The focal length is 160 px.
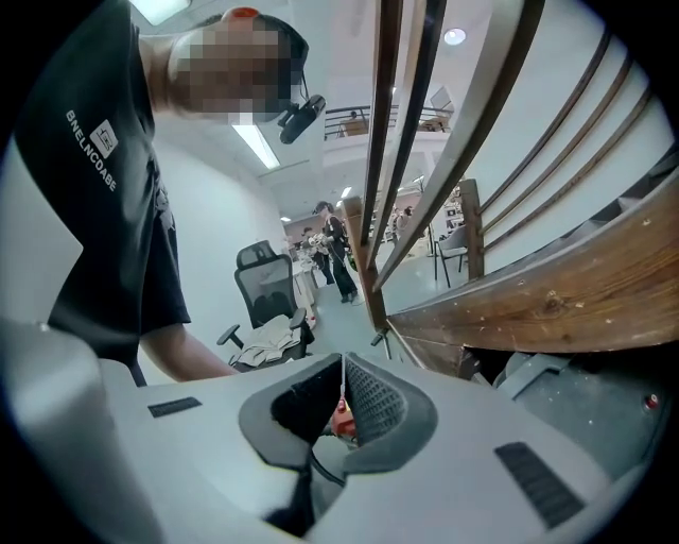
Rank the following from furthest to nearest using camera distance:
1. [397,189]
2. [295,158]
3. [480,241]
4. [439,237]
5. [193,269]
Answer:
[439,237] > [295,158] > [480,241] > [193,269] > [397,189]

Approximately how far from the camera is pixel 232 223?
173.0 cm

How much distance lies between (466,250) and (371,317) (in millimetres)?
1656

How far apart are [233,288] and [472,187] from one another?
9.527 ft

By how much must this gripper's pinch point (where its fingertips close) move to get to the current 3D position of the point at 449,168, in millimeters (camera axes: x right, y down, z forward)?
(234, -272, 158)

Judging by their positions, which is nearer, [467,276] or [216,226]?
[216,226]

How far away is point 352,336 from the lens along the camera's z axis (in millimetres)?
1717

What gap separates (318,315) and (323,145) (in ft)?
8.787

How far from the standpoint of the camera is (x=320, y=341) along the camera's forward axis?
71.04 inches

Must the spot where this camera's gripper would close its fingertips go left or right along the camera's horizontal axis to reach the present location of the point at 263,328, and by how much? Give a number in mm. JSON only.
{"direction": "left", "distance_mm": 647}

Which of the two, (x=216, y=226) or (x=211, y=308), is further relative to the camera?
(x=216, y=226)

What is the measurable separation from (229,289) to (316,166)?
2750mm

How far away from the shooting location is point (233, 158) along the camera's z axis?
72.25 inches

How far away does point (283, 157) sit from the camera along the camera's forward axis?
245.9cm

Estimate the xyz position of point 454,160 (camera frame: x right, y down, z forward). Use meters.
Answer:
(0.228, -0.224, 0.244)

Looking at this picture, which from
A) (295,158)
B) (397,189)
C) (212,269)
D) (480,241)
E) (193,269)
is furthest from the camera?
(295,158)

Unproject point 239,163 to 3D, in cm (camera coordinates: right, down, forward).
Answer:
(-162.7, -173.8, 200.3)

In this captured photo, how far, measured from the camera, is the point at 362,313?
2.117m

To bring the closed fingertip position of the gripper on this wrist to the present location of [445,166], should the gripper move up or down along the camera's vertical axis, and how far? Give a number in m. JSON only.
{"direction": "up", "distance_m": 0.283}

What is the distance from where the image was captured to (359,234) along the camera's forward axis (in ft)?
4.398

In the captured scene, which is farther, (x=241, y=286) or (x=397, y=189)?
(x=241, y=286)

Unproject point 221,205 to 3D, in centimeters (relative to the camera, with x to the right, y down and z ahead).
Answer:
(-138.7, -76.9, 151.5)

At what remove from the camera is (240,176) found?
6.641ft

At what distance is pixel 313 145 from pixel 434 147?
3.013 metres

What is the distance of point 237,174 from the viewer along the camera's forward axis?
191.9 centimetres

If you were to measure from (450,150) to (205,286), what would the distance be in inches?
66.36

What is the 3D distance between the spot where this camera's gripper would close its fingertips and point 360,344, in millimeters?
1605
